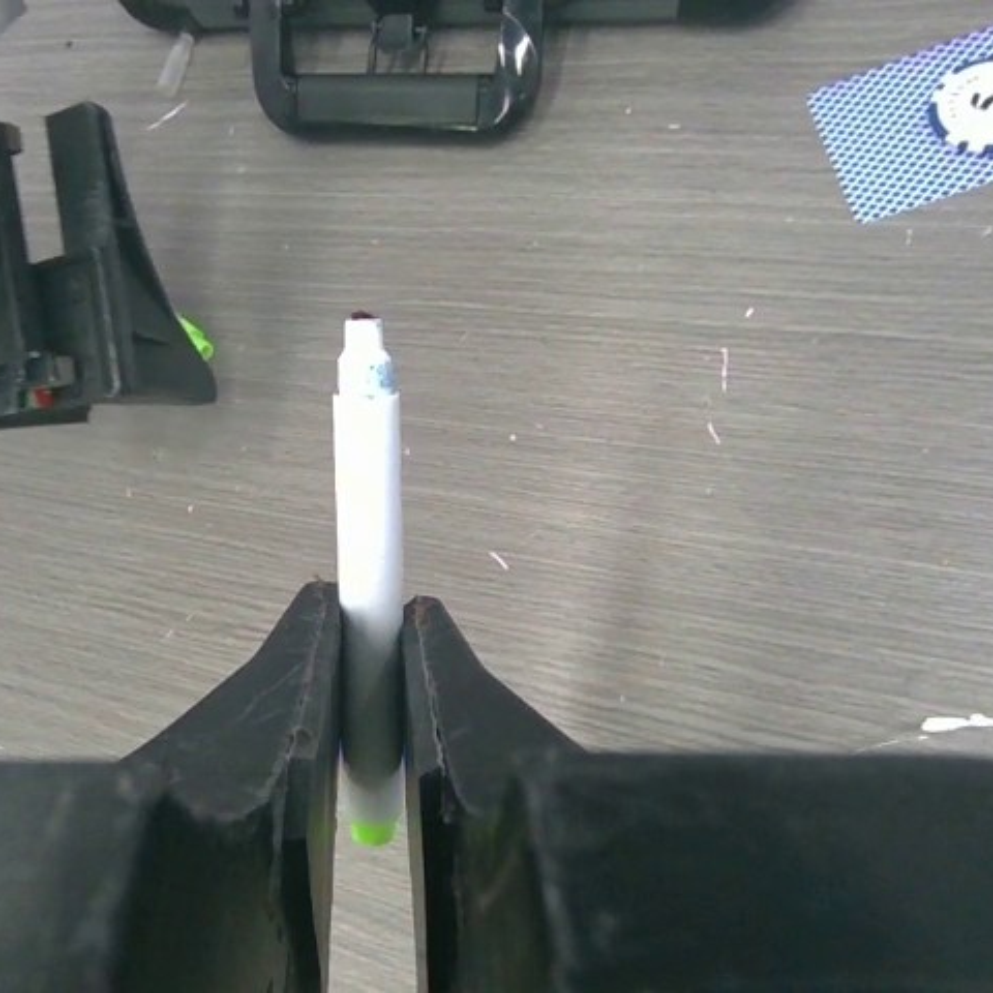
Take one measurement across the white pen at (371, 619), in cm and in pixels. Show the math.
Physical size: about 7.6 cm
Opposite edges: (363, 313), (377, 842)
Apparent size = sqrt((377 - 363)^2 + (842 - 313)^2) = 529 px
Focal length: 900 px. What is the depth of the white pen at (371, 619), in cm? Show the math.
Depth = focal length * physical size / apparent size = 900 * 7.6 / 529 = 12.9 cm
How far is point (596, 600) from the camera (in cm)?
34.0
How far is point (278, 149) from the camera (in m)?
0.437
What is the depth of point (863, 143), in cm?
34.7
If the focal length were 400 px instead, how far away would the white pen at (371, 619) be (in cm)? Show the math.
Depth = focal length * physical size / apparent size = 400 * 7.6 / 529 = 5.7 cm
